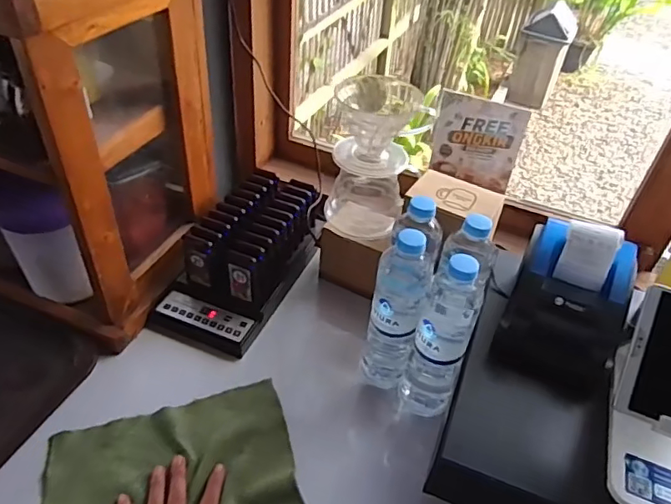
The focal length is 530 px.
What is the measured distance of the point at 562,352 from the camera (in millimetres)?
610

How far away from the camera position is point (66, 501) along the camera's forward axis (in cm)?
57.0

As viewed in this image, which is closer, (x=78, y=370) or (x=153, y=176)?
(x=78, y=370)

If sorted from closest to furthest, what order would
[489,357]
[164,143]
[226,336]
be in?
1. [489,357]
2. [226,336]
3. [164,143]

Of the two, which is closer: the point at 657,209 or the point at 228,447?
the point at 228,447

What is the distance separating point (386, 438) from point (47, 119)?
51.7 centimetres

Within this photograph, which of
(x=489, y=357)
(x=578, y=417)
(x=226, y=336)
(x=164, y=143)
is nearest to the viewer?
(x=578, y=417)

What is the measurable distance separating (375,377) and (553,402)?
0.23 m

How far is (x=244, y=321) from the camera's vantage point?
74.4 cm

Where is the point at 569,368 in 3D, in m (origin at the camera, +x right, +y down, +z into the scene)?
(0.265, 0.132, 0.604)

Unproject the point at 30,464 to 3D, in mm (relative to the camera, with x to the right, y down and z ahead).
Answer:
(-336, 234, 588)

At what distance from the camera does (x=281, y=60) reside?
2.958 ft

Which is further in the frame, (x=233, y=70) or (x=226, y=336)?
(x=233, y=70)

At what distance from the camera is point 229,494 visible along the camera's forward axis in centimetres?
58.2

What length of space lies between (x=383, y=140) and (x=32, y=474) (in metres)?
0.56

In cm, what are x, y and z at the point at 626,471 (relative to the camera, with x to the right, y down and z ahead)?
(29.1, 21.9, 53.4)

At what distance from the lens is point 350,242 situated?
80.5 cm

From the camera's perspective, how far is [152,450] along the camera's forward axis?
2.002ft

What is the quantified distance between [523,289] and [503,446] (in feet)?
0.60

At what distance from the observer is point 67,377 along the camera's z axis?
0.66m

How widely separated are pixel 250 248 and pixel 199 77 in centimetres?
24.3

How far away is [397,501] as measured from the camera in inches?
23.04

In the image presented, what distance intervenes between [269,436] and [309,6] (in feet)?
7.26
